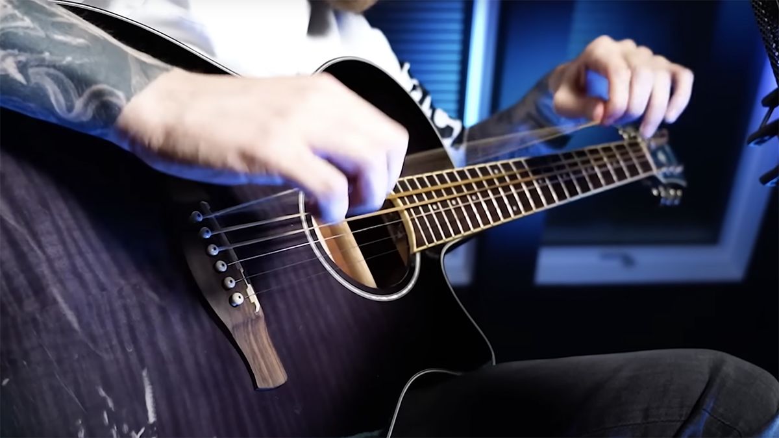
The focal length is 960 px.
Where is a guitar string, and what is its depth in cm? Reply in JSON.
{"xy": [435, 198], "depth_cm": 80.3}
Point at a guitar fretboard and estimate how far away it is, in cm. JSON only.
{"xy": [513, 188], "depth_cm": 84.7}
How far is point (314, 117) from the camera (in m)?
0.605
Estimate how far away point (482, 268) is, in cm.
117.3
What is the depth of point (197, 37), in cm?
73.6
